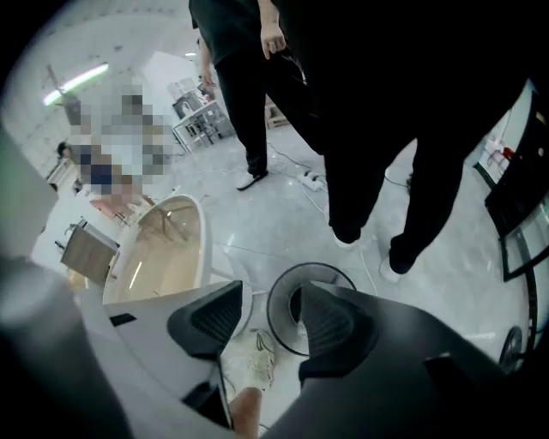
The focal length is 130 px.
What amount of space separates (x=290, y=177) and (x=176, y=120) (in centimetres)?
383.0

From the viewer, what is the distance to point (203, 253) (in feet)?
0.764

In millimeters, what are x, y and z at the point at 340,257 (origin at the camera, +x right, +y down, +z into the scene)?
(336, 204, 584)

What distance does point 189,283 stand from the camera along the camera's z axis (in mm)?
476

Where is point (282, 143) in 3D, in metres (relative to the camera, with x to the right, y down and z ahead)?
(0.120, -0.921, 1.502)

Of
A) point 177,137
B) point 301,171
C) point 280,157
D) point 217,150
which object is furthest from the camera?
point 177,137

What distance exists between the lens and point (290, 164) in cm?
116.3

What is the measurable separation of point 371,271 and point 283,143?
1.576 meters

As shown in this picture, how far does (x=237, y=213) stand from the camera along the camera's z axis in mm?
969

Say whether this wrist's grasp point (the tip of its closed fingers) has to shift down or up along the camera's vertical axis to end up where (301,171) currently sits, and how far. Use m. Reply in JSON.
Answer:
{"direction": "up", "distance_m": 0.432}

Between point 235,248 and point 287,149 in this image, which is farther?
point 287,149

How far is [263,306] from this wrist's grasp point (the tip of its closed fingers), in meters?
0.573

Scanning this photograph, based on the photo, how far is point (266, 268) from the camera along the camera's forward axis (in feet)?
2.156

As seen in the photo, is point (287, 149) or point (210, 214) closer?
point (210, 214)

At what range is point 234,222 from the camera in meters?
0.920

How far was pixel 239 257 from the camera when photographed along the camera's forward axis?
2.428 feet

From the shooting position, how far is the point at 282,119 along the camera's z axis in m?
1.899

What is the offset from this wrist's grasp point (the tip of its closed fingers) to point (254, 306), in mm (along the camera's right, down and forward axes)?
(-84, 381, 440)

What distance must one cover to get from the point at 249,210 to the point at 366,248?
2.583 feet

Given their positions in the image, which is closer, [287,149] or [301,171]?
[301,171]

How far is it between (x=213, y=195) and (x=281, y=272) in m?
0.999

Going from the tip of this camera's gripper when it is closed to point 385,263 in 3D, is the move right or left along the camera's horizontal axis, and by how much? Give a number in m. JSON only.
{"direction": "right", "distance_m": 0.555}

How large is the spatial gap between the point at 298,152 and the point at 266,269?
1.175 metres

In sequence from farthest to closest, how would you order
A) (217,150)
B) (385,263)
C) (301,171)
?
(217,150)
(301,171)
(385,263)

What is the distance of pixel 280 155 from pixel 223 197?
74.6 cm

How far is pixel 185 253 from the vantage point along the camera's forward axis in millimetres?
580

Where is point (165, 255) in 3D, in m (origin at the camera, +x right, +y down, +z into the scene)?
(-0.570, 0.208, 0.551)
